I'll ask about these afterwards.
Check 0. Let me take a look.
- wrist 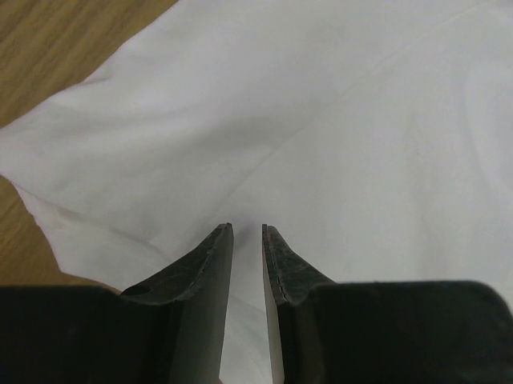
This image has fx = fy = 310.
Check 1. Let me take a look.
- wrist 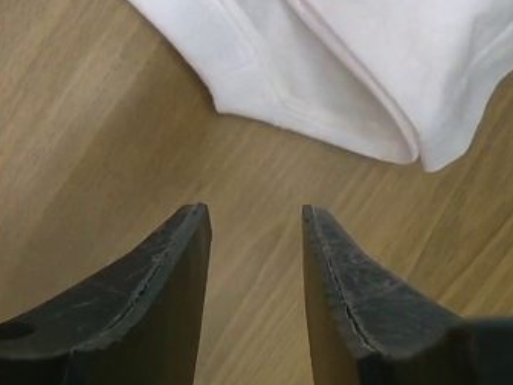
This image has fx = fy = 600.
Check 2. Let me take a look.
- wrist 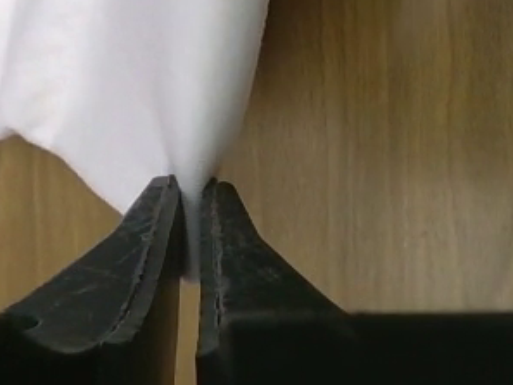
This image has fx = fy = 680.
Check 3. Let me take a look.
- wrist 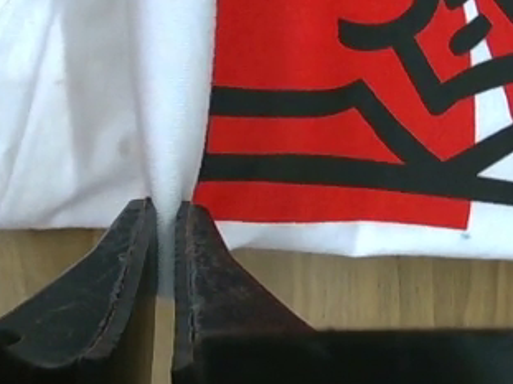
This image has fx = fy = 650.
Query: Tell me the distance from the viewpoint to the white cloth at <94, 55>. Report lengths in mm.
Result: Its depth is about 190 millimetres.
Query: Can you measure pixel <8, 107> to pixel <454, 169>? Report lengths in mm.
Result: Around 132 millimetres.
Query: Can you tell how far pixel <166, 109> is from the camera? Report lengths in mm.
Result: I'd say 138 millimetres.
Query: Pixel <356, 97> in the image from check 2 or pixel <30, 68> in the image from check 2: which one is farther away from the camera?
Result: Probably pixel <30, 68> in the image from check 2.
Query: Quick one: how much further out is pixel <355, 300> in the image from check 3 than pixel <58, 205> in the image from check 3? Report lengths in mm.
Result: Estimated 37 millimetres.
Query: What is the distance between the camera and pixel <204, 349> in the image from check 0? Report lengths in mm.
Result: Its depth is about 73 millimetres.
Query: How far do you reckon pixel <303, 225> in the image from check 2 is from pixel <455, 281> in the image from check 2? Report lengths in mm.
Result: Somewhere around 58 millimetres.
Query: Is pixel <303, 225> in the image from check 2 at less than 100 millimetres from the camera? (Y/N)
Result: N.
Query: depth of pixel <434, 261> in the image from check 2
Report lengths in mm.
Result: About 247 millimetres.
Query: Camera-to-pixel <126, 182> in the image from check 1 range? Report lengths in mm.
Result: I'd estimate 234 millimetres.
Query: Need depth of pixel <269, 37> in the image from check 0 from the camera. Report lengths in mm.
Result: 153 millimetres.
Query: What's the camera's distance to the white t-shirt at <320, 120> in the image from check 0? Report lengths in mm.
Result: Around 161 millimetres.
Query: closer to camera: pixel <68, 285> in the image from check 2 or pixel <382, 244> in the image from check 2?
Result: Looks like pixel <68, 285> in the image from check 2.
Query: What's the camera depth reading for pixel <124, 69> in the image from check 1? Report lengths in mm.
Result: 223 millimetres, roughly.
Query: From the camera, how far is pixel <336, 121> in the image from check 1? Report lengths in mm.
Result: The depth is 233 millimetres.
